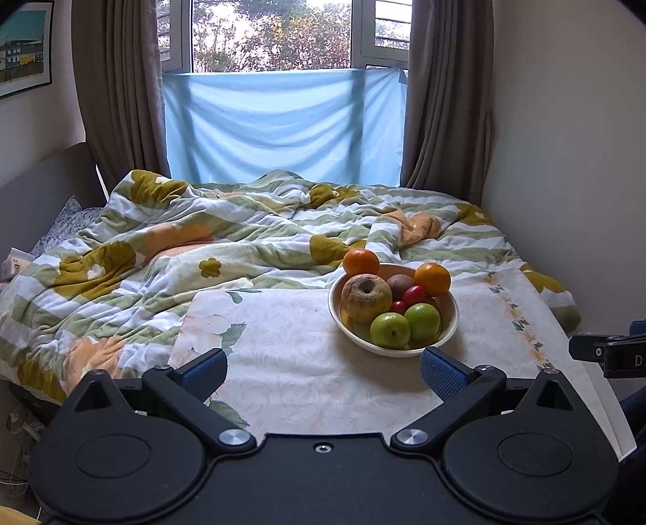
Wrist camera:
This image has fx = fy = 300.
Prompt: The blemished apple at (389, 328) — how wide is it in reality? (Unit: centimeters) Leave out the unit.
Response: 5.3

Prompt: Tell me the distance from the viewpoint to the blemished apple at (389, 328). (Unit: centimeters) Leave out the unit.
Response: 36.6

